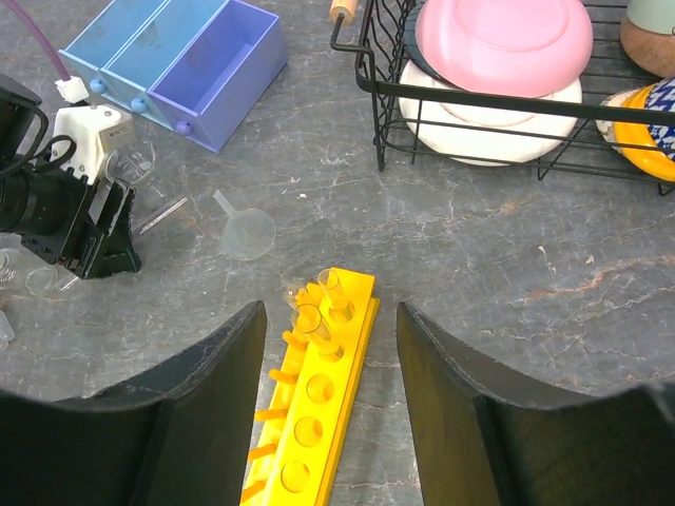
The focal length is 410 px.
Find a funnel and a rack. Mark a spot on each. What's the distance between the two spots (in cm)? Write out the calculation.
Funnel: at (249, 232), depth: about 47.4 cm
Rack: at (610, 74), depth: about 48.5 cm
Difference across the image: about 46.5 cm
Depth difference = 48.5 - 47.4 = 1.1 cm
Straight-line distance = sqrt(difference across the image^2 + depth difference^2) = sqrt(46.5^2 + 1.1^2) = 46.5 cm
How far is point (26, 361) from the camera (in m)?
0.449
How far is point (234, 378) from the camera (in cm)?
10.3
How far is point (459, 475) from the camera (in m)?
0.076
